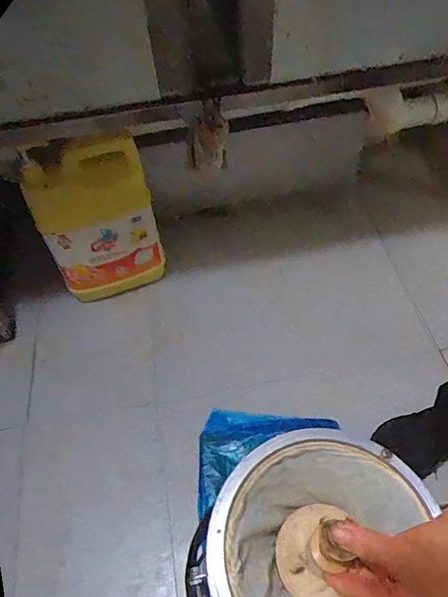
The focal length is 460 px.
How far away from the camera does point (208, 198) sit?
101.2 centimetres

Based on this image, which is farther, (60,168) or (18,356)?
(18,356)

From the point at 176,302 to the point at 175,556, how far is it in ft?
1.74

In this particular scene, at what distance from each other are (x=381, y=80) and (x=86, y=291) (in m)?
0.70

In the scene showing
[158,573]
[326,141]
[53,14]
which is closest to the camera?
[53,14]

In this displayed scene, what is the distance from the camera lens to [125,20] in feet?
1.40

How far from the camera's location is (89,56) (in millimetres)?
474

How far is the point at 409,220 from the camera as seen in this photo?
4.378 feet

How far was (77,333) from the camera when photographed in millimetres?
1020

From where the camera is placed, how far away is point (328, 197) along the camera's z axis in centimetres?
119.5

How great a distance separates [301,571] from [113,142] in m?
0.75

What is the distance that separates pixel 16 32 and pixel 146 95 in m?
0.21

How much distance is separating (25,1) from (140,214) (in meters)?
0.56

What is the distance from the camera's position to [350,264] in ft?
3.72

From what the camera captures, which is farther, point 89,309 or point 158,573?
point 89,309

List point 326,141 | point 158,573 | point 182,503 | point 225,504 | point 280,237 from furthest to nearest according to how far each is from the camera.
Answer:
point 280,237, point 326,141, point 182,503, point 158,573, point 225,504

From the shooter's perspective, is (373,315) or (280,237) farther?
(280,237)

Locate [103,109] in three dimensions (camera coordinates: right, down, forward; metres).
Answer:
(-0.165, -0.260, 0.628)

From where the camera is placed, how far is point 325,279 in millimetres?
1139

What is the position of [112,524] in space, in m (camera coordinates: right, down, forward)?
(-0.194, 0.391, 0.792)

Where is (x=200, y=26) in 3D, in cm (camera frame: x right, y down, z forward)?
(-2.8, -31.7, 53.2)

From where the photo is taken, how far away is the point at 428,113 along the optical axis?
1.17 m

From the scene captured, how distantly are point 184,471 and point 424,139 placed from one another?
1038 millimetres
